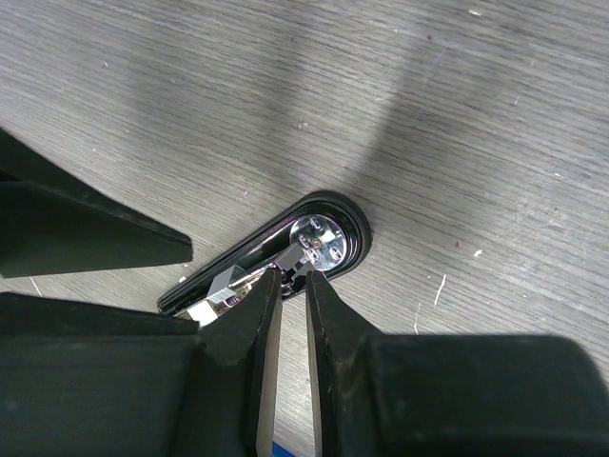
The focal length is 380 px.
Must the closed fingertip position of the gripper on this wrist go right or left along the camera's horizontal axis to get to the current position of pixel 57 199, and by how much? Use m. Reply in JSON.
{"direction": "left", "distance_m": 0.072}

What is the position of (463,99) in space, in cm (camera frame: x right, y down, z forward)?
(6.1, -5.0, 13.8)

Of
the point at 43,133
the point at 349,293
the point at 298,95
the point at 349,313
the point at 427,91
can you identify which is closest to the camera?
the point at 349,313

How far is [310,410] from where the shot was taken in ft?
0.782

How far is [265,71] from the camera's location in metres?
0.165

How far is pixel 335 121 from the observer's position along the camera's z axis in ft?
0.528

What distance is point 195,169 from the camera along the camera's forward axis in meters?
0.201

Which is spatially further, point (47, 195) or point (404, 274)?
point (404, 274)

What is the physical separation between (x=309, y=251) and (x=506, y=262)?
85mm

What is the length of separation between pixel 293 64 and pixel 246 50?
0.076 ft

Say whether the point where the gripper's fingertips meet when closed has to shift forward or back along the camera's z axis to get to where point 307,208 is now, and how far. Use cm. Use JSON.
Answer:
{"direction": "forward", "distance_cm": 2.5}

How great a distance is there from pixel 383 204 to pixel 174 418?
0.145 m

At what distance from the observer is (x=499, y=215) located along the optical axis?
0.489ft

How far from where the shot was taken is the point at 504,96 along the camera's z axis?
0.436ft

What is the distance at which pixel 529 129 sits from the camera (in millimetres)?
134

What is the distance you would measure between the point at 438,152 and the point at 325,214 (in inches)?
2.12

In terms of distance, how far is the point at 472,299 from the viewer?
16.7 cm

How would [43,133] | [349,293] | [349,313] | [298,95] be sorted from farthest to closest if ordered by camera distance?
[43,133] > [349,293] > [298,95] > [349,313]

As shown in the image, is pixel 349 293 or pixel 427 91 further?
pixel 349 293

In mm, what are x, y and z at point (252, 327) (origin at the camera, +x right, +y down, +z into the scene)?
(-11, 22, 87)

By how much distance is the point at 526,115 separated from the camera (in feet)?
0.435

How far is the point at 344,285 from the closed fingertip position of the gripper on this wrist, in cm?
5.0

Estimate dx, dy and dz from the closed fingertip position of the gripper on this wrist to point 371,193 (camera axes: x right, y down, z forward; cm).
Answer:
(3.4, -3.5, 1.8)

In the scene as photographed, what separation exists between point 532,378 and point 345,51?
144 mm

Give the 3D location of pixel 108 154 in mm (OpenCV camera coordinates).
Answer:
(-115, -47, 223)

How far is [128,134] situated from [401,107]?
15.1cm
